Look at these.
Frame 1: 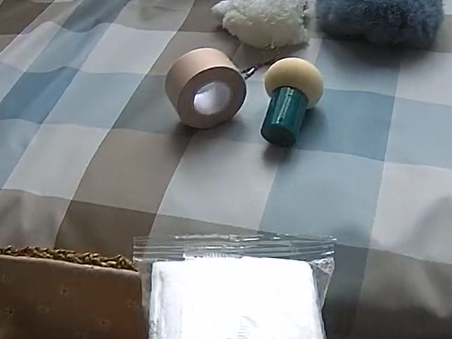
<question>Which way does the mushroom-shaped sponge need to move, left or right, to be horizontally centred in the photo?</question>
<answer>Left.</answer>
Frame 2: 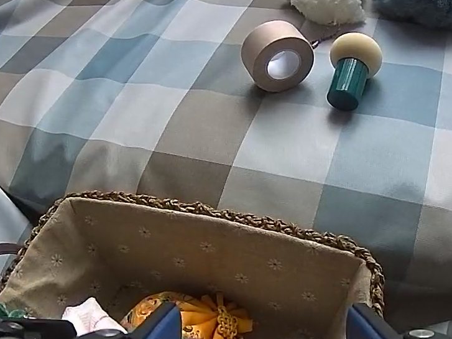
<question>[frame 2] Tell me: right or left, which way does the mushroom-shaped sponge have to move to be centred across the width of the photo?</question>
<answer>Left.</answer>
